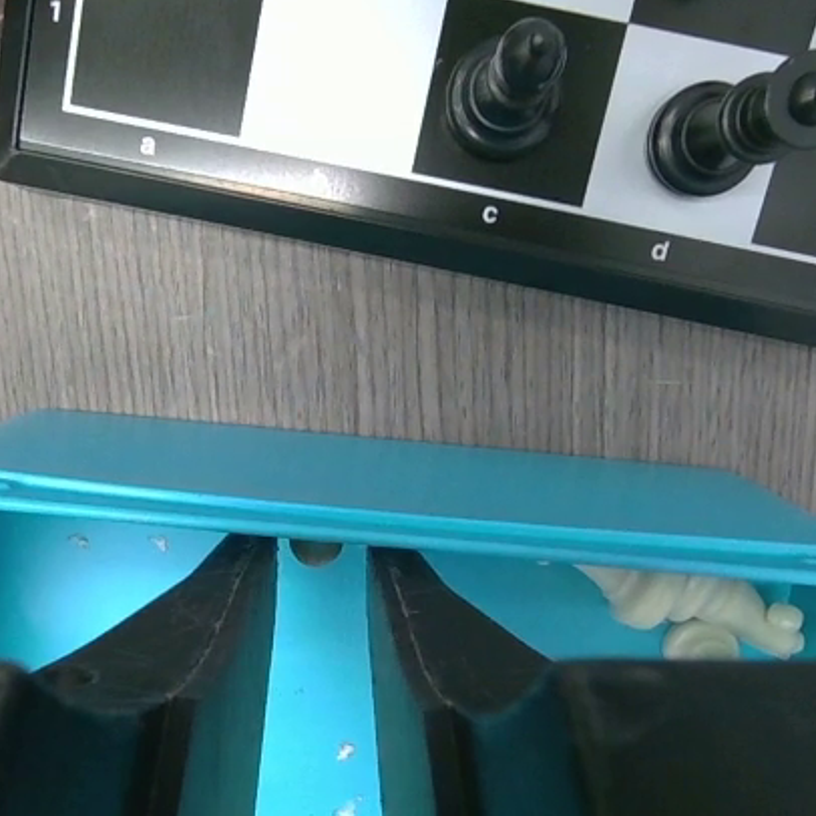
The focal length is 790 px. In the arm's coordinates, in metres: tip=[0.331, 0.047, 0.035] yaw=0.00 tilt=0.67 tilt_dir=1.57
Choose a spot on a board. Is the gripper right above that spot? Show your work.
Board: pixel (256, 93)
Going straight down, the gripper lands at: (318, 534)
Error right in the image: about -0.012 m
Error up in the image: about 0.080 m
Image right, in the arm's axes = (cos(yaw), sin(yaw)) = (cos(0.00), sin(0.00)) = (1.000, 0.000)
Image up, in the arm's axes = (-sin(yaw), cos(yaw)) = (0.000, 1.000)
Move = error right * image right + error up * image up = -0.012 * (1.000, 0.000) + 0.080 * (0.000, 1.000) = (-0.012, 0.080) m
Target = tip + move = (0.331, 0.047) + (-0.012, 0.080) = (0.319, 0.127) m
Length of the move = sqrt((-0.012)^2 + 0.080^2) = 0.081 m
Lined up (within 0.02 m)? 0.081 >= 0.02, so no
